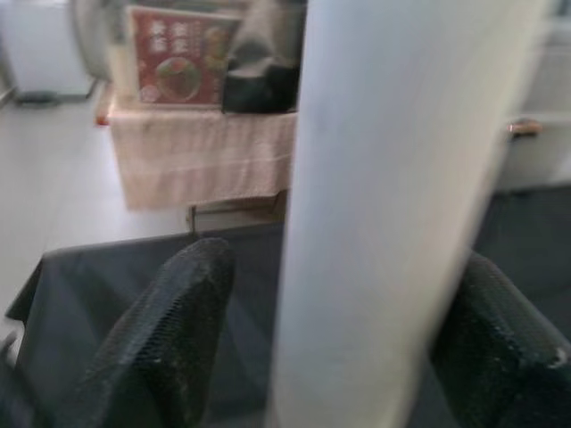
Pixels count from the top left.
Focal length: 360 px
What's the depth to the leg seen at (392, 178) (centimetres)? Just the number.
5.2
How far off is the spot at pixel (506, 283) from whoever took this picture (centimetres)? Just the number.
7.5
